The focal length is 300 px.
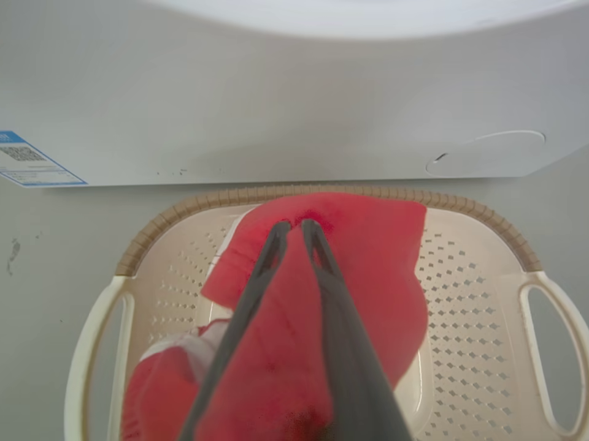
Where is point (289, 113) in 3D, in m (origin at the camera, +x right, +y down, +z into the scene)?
(-0.004, -0.080, 0.224)

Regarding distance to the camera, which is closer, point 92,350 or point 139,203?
point 92,350

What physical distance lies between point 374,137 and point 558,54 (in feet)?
0.43

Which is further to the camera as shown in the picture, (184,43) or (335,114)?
(335,114)

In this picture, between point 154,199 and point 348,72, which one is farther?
point 154,199

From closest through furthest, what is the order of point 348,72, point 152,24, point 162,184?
1. point 152,24
2. point 348,72
3. point 162,184

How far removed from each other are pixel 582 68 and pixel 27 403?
1.805ft

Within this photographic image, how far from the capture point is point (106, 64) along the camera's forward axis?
0.557 ft

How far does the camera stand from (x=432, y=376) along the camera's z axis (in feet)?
1.02

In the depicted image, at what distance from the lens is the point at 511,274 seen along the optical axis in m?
0.23

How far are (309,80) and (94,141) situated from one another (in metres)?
0.18

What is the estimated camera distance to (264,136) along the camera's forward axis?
0.25m

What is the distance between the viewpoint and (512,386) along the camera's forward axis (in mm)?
227

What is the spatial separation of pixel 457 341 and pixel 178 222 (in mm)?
274

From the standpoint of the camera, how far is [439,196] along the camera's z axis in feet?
0.73

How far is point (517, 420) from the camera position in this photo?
217 millimetres

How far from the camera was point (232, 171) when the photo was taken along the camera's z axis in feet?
1.03

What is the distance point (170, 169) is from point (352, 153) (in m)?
0.18

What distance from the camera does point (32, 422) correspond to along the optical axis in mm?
293

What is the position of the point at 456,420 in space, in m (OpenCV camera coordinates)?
(0.149, 0.185, 0.273)

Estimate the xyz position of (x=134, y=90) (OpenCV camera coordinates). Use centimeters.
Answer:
(-10.3, -8.4, 19.3)

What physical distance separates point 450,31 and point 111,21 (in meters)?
0.18

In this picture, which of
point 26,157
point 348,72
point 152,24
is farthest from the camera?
point 26,157
